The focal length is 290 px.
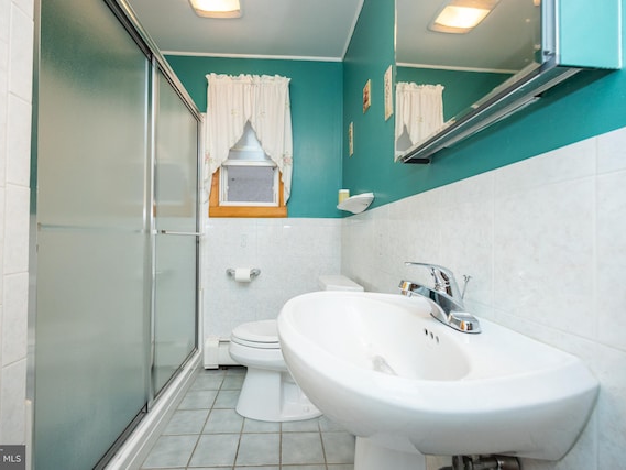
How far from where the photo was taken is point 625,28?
0.45 meters

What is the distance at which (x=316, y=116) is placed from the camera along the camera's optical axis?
7.59 ft

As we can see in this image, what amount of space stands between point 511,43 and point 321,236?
178 centimetres

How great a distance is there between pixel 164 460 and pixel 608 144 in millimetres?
1719

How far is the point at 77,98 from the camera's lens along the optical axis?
2.81 feet

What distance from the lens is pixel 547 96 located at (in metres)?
0.55

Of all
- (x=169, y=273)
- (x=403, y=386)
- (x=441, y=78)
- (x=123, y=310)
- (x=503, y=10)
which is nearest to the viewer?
(x=403, y=386)

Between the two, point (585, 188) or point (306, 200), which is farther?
point (306, 200)

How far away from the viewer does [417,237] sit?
1.02 metres

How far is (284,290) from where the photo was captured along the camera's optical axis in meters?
2.22

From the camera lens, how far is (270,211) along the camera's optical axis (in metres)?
2.23

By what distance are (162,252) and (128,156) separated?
56 cm

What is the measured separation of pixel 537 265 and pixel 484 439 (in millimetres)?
340

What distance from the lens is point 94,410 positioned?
945 mm

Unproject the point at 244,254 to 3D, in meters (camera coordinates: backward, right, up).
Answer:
(-2.20, -0.53, -0.15)

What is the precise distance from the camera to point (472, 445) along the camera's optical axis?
15.1 inches

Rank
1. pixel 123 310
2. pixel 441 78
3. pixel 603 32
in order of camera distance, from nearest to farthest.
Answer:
pixel 603 32
pixel 441 78
pixel 123 310

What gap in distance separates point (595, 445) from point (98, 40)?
1598 mm

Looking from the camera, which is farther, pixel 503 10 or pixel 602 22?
pixel 503 10

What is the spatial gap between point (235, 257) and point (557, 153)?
1986 mm

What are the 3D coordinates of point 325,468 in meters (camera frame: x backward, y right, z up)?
(-1.21, 0.05, -0.97)

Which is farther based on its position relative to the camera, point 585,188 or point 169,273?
point 169,273

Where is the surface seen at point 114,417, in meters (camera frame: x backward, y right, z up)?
(-1.07, -0.75, -0.69)
